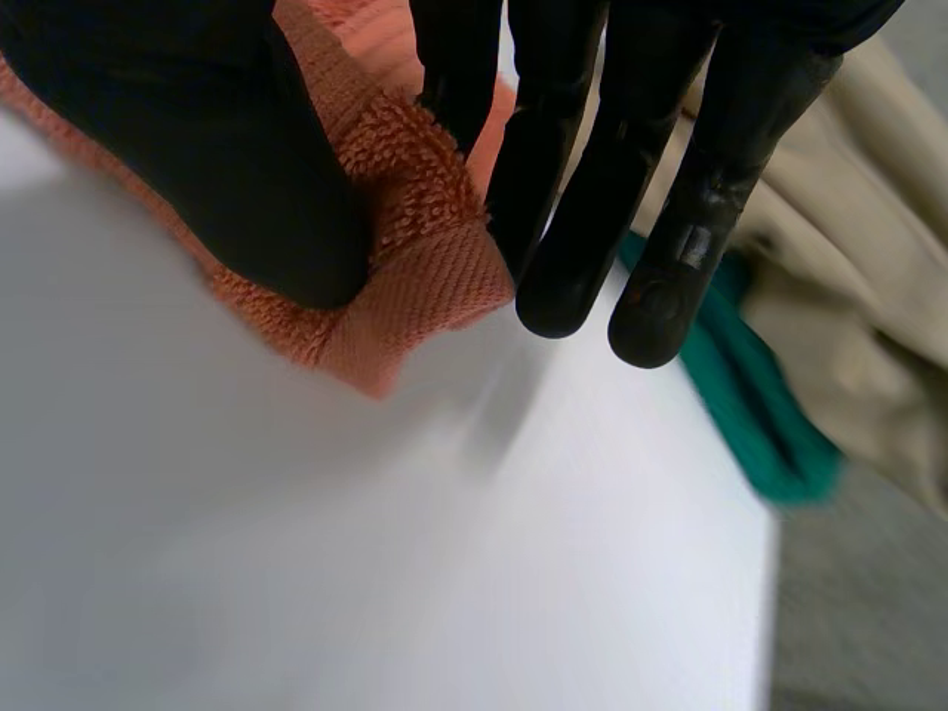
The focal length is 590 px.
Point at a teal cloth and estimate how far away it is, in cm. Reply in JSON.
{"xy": [788, 459], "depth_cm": 24.5}
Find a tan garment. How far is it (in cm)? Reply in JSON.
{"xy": [818, 310], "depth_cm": 20.6}
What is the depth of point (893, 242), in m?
0.190
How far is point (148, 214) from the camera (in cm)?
11.8
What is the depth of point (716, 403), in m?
0.246
